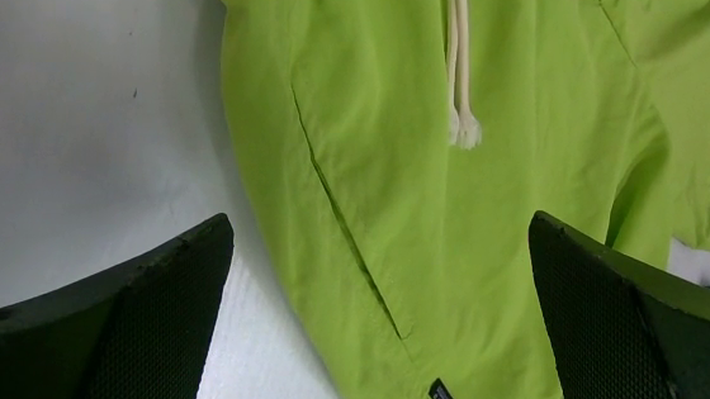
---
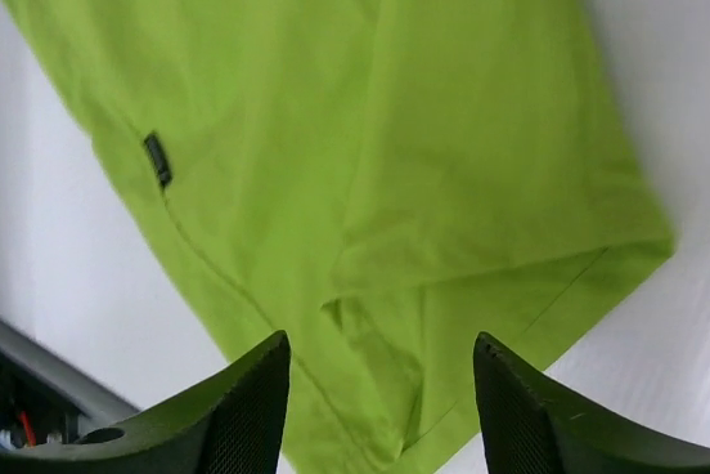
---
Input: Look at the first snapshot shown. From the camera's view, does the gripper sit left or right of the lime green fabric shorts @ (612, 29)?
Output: Left.
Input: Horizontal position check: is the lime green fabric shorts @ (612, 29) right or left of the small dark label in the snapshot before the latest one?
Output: Right.
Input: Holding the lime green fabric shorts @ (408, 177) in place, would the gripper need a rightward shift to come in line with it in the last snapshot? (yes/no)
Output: Yes.
